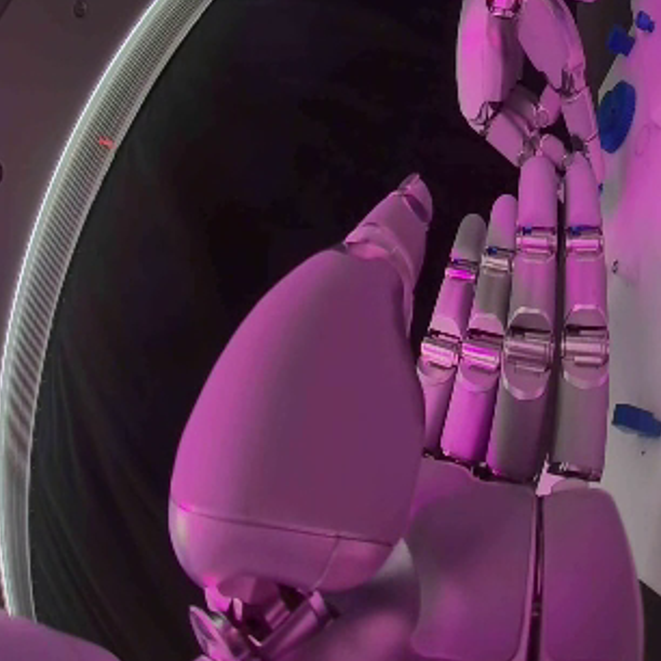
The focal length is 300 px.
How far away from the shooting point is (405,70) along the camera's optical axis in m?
0.653

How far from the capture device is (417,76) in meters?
0.642

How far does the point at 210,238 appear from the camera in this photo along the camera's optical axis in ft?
2.413

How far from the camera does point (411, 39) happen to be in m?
0.658

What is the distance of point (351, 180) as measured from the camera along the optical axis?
0.657 metres

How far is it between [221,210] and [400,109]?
0.520m

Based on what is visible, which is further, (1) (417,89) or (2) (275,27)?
(2) (275,27)

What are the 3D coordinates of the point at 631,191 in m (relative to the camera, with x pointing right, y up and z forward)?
(0.243, 0.085, 0.142)

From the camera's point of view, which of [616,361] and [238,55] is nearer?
[616,361]

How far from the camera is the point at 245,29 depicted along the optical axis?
84.1 centimetres

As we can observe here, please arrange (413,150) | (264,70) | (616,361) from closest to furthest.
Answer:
(616,361) < (413,150) < (264,70)

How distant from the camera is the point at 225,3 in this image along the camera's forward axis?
915 mm

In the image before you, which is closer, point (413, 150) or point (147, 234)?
point (413, 150)

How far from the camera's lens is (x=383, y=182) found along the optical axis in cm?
63.7

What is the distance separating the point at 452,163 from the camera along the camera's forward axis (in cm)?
59.8

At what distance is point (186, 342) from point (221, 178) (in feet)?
1.204

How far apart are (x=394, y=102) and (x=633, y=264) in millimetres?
683

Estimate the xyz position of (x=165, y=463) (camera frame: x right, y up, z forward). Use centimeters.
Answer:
(-43.5, -28.2, 69.0)

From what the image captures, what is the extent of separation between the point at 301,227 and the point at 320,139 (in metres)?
0.203

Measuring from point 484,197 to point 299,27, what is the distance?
0.775 metres

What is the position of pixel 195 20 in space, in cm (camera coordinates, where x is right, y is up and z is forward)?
(-66.1, 106.0, 94.4)

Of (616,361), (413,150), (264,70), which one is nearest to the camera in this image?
(616,361)

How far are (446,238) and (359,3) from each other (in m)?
0.747
